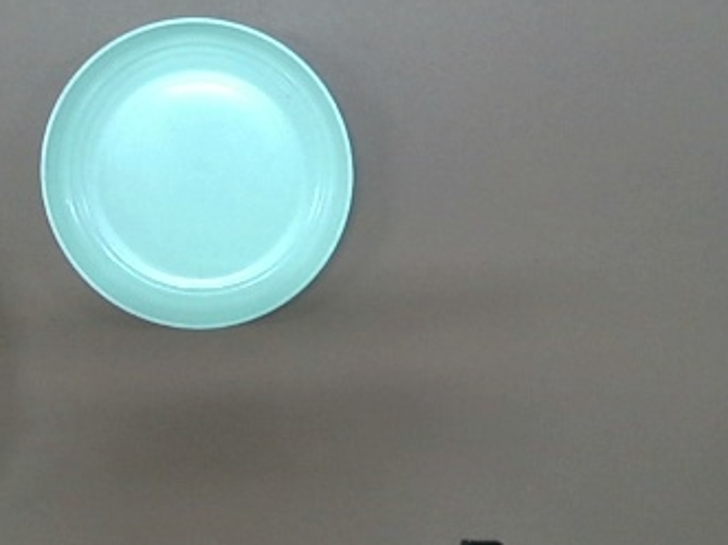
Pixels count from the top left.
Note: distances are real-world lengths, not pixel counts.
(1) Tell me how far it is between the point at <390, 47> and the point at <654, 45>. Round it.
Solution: 17 centimetres
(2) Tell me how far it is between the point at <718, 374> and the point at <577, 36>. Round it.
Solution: 25 centimetres
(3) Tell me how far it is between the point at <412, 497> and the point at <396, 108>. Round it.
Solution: 27 centimetres
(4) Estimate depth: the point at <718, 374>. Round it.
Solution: 62 centimetres
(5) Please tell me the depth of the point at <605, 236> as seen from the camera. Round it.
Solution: 59 centimetres
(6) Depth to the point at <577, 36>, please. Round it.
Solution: 56 centimetres
